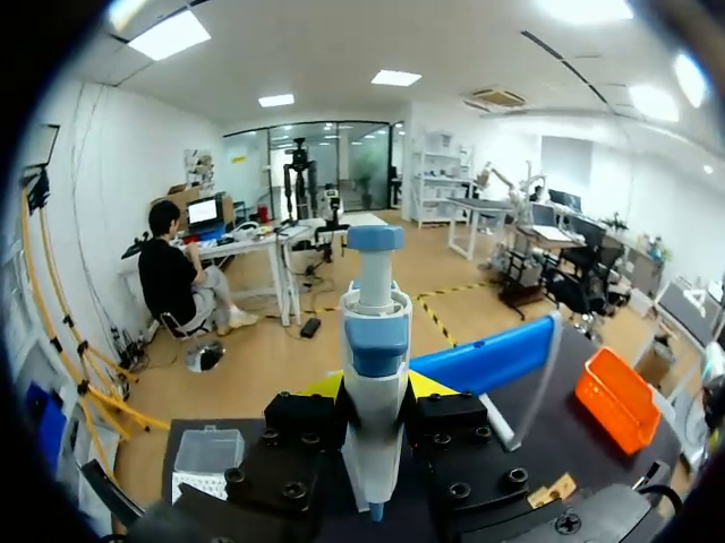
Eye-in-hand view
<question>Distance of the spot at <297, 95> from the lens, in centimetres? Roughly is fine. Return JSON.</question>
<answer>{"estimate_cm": 319}</answer>
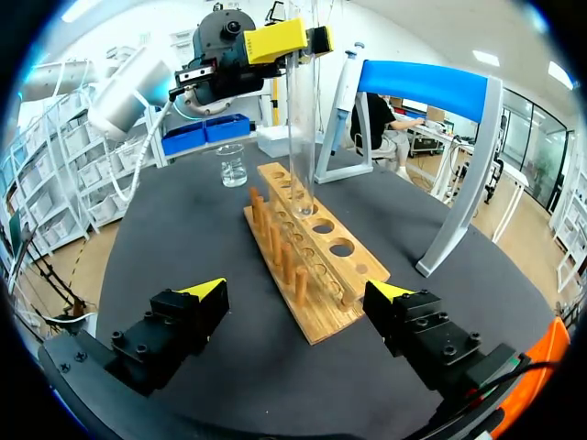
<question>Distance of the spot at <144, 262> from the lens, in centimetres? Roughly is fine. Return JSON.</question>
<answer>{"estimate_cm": 24}</answer>
